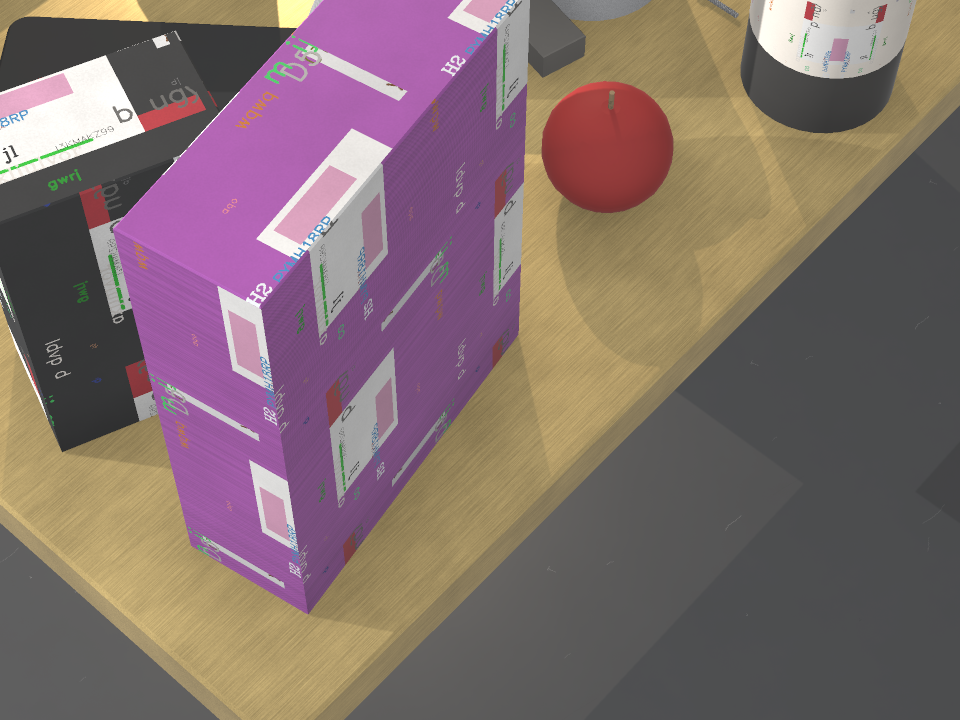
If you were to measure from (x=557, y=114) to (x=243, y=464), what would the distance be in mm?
260

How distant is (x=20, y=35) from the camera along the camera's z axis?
0.998 m

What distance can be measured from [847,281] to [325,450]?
46.10 inches

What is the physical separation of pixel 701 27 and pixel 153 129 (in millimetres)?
353

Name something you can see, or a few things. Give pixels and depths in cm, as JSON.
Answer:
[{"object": "block", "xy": [552, 38], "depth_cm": 98.8}]

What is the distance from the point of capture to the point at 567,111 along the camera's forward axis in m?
0.916

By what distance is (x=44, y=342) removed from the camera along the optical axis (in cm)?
80.8

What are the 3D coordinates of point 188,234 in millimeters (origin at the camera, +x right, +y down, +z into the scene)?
(-96, -41, 662)

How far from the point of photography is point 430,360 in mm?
818

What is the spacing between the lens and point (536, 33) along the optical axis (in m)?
0.990

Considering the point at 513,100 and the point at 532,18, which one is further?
the point at 532,18

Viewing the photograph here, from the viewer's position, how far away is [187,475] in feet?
2.594

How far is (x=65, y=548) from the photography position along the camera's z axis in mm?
849

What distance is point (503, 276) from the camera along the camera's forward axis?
0.851 meters

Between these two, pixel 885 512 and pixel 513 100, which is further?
pixel 885 512

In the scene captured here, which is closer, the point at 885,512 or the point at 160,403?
the point at 160,403

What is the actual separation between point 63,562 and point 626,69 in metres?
0.371

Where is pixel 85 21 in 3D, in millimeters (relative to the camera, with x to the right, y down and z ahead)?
(-198, -170, 1004)
